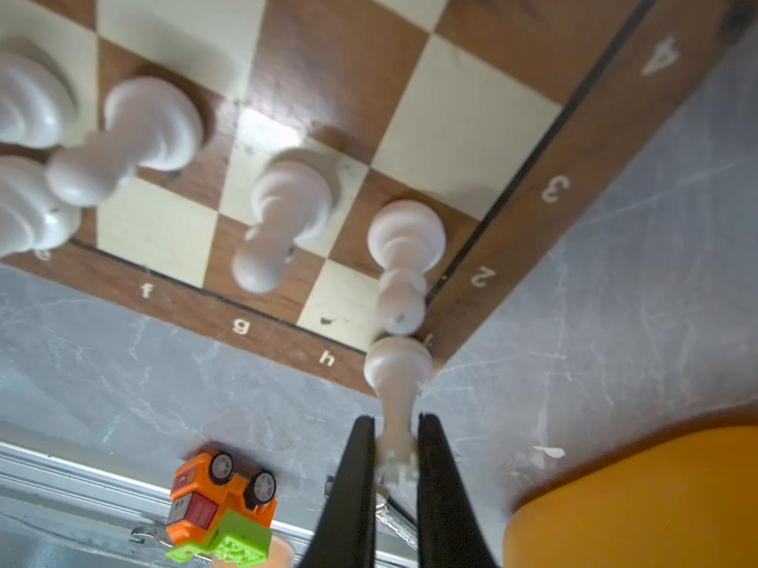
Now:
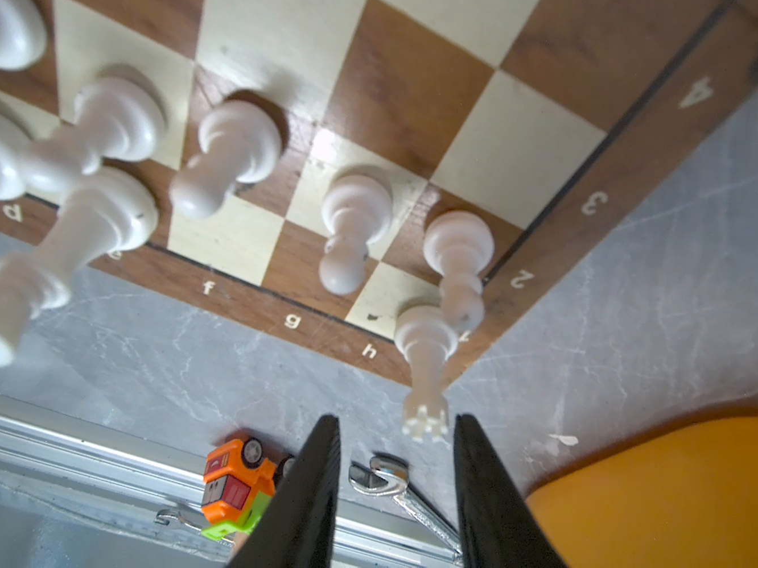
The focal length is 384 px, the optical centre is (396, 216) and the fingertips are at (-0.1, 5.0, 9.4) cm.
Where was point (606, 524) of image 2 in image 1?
[594, 545]
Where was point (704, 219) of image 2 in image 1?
[685, 208]
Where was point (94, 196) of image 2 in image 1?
out of view
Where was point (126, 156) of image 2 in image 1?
[25, 141]
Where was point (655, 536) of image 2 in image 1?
[645, 559]
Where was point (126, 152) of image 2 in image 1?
[23, 136]
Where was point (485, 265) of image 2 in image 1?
[436, 261]
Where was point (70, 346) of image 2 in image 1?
[22, 356]
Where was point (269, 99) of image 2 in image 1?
[182, 74]
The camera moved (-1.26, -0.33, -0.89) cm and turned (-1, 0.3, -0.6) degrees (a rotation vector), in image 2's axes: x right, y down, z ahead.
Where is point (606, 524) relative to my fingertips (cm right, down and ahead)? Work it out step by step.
Same point in image 1: (594, 545)
Lens distortion: small
Corrected for the turn = (594, 545) rotated by (1, -0.3, 0.6) degrees = (585, 535)
Parallax in x = 585 - 606 = -21 px
Pixels from centre = 585 - 396 = 189 px
Depth = (focal length * move right - pixels from centre * move ahead) / parallax = (384 * (-1.26) - 189 * (-0.89)) / (-21) = (-483.84 - (-168.21)) / (-21) = -315.63 / (-21) = 15.0 cm
Right of the camera: about 8.2 cm
Down from the camera: about 11.3 cm
From the fingertips = (right, down, depth) - fingertips = (8.2, 11.3, 15.0) - (-0.1, 5.0, 9.4) = (8.3, 6.3, 5.6) cm
Between the fingers? no
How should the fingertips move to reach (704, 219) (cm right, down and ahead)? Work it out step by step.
Same point in image 1: (685, 208)
Lens distortion: small
Corrected for the turn = (685, 208) rotated by (1, -0.3, 0.6) degrees = (682, 204)
Parallax in x = 682 - 704 = -22 px
Pixels from centre = 682 - 396 = 286 px
Depth = (focal length * move right - pixels from centre * move ahead) / parallax = (384 * (-1.26) - 286 * (-0.89)) / (-22) = (-483.84 - (-254.54)) / (-22) = -229.3 / (-22) = 10.4 cm
Right of the camera = (x - centre x) * depth / focal length = (704 - 396) * 10.4 / 384 = 8.3 cm
Down from the camera = (y - centre y) * depth / focal length = (219 - 216) * 10.4 / 384 = 0.1 cm
From the fingertips = (right, down, depth) - fingertips = (8.3, 0.1, 10.4) - (-0.1, 5.0, 9.4) = (8.4, -4.9, 1.0) cm
Between the fingers? no
